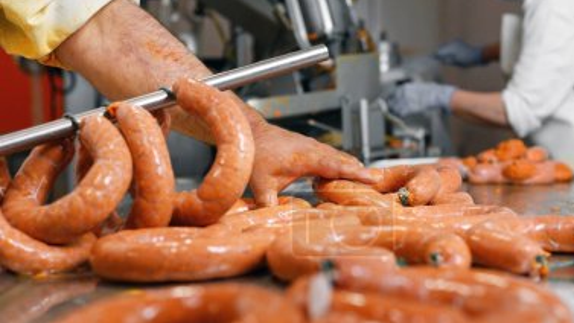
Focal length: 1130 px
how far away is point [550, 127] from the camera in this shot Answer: 279.6 cm
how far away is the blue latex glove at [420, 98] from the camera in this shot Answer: 296.3 cm
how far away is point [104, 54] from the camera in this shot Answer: 180.0 cm
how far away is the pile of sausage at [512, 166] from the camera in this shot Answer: 230.5 cm
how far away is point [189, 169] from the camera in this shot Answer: 252.9 cm
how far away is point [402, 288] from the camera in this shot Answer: 133.7 cm
